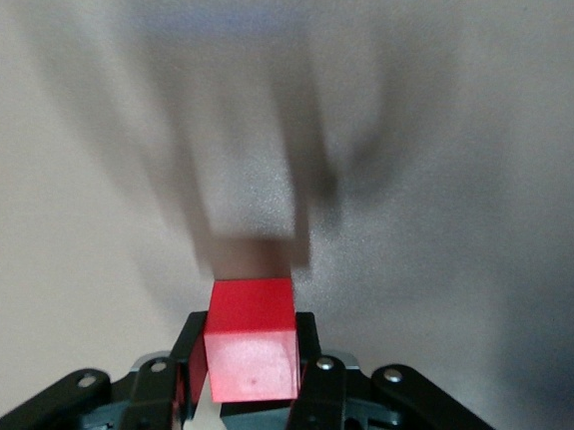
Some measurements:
Input: How far should the jaws open to grab the small red cube, in m?
Output: Maybe 0.033 m.
